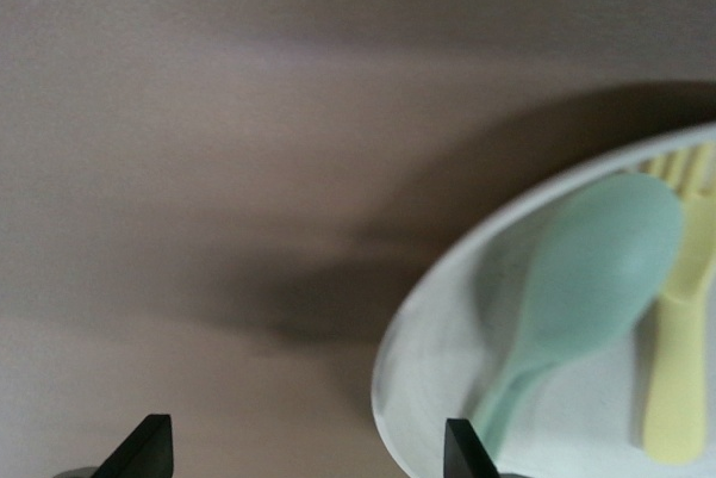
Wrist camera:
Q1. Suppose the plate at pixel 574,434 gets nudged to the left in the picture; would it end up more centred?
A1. yes

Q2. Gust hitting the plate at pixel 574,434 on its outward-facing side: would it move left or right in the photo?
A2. left

